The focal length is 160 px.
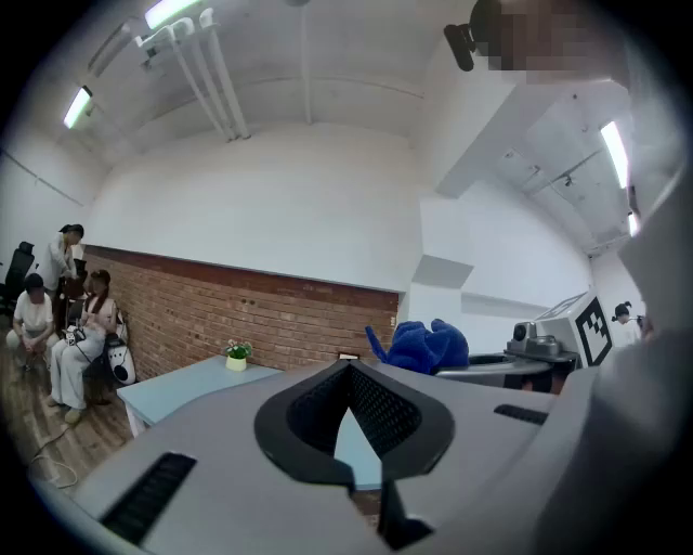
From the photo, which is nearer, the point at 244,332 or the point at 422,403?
the point at 422,403

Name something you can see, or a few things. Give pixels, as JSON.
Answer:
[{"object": "cloth", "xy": [425, 348]}]

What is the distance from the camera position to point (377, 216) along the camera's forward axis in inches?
45.00

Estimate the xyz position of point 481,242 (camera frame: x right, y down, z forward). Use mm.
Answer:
(1178, -331, 1177)

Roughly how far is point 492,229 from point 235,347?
2317 mm

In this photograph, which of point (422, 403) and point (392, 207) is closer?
point (422, 403)

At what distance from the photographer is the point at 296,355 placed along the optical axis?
1.06 m

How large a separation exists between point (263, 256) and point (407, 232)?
103.5cm

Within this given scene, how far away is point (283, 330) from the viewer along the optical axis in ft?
3.55

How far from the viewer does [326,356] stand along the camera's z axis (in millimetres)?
1077

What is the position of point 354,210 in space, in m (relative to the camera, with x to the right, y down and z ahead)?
(0.056, -0.505, 1.136)

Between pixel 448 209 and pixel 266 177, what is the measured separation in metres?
1.42

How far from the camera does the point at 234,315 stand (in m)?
1.06

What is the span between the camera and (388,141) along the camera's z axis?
1341mm

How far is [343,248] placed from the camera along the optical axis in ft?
3.54

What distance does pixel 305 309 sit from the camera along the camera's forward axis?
112.5 cm

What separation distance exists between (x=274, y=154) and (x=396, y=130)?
4.275ft

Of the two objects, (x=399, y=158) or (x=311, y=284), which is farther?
(x=399, y=158)
